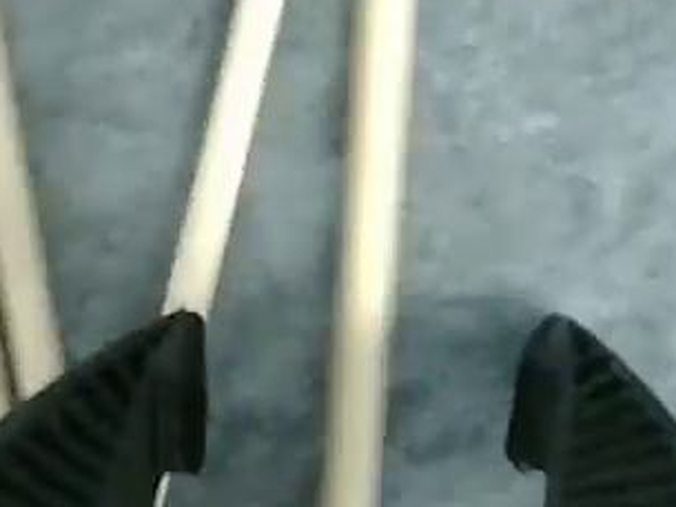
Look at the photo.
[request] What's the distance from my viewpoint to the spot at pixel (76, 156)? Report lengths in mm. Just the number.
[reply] 134
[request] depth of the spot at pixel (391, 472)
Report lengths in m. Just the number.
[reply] 0.129
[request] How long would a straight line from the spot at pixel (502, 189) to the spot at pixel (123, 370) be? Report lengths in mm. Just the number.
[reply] 51
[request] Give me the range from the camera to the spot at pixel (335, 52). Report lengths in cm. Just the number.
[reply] 12.8
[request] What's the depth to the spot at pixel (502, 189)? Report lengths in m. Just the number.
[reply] 0.126
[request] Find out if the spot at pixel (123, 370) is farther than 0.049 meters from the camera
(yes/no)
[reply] Yes
